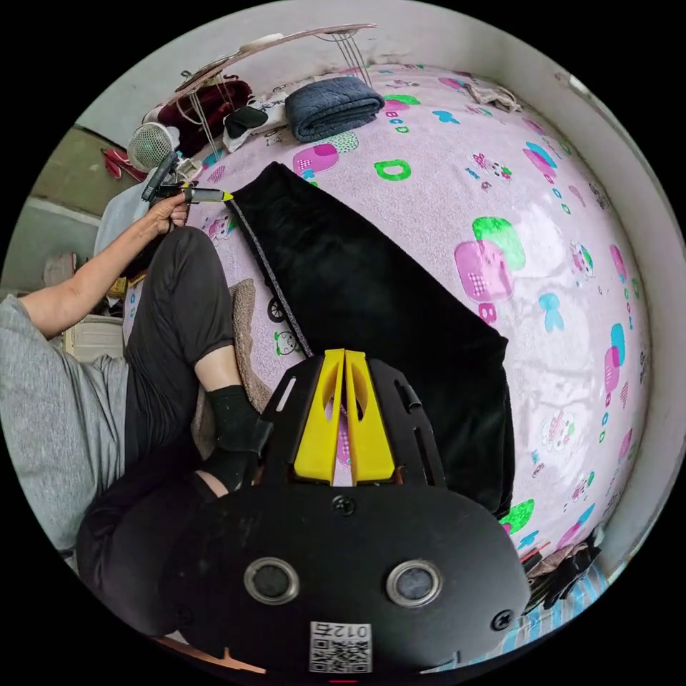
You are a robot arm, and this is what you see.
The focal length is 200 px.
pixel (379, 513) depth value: 4 cm
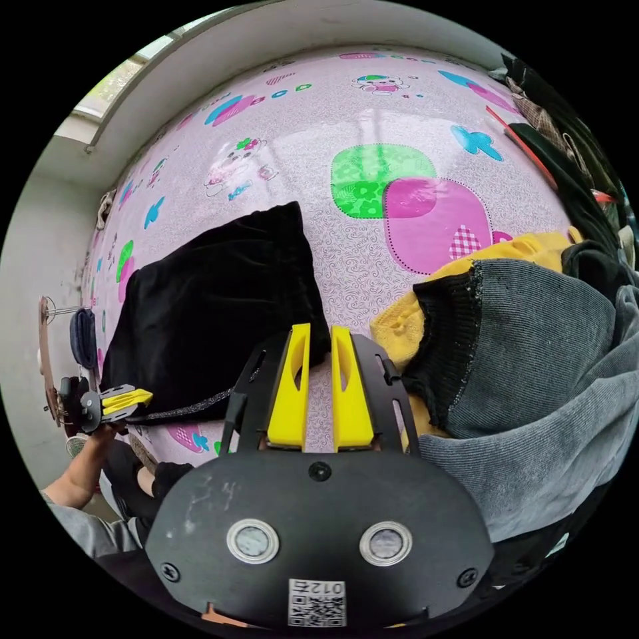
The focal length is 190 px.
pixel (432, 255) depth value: 25 cm
